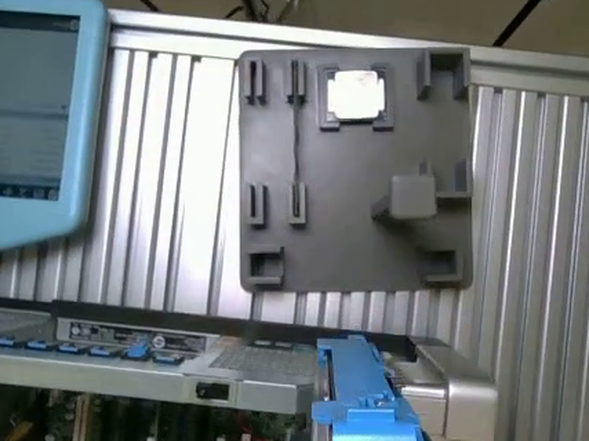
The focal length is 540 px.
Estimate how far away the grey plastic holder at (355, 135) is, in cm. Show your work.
True span ≈ 21.5 cm
Edges: (354, 50), (356, 289)
Span in pixels = sqrt((356 - 354)^2 + (289 - 50)^2) = 239 px
Depth = focal length * true span / span in pixels = 540 * 21.5 / 239 = 48.6 cm
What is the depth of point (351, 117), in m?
0.472
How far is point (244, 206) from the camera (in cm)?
47.6
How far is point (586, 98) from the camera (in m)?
0.496
